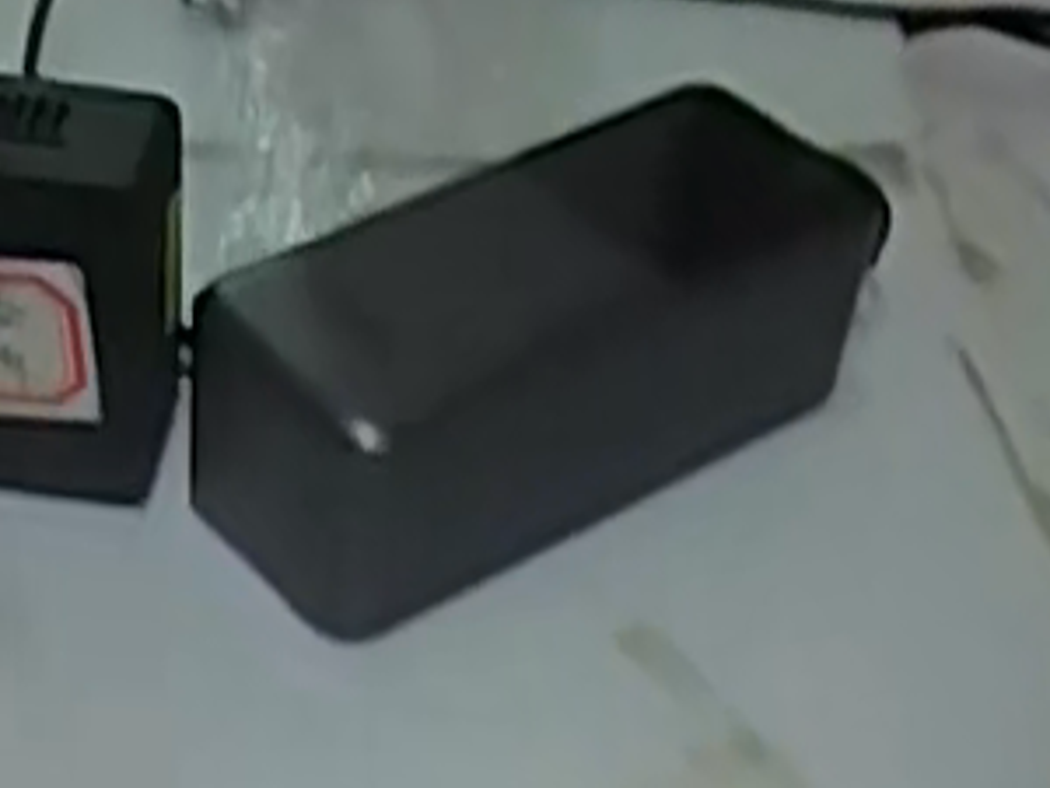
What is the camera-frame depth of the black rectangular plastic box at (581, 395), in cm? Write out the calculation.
Opposite edges: (191, 500), (887, 203)
Physical size across the line of sight ~ 14.4 cm
Size in pixels = sqrt((887 - 191)**2 + (500 - 203)**2) = 757 px
Focal length ~ 2200 px
Distance = focal length * physical size / size in pixels = 2200 * 14.4 / 757 = 41.8 cm
